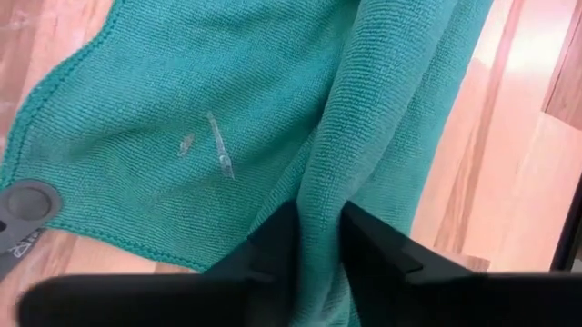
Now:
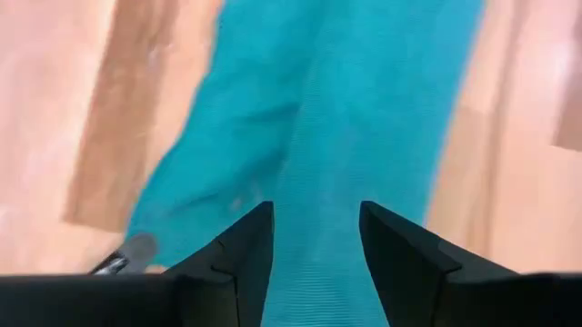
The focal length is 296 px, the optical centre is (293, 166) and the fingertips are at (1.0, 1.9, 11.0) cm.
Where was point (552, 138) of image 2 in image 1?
[543, 104]
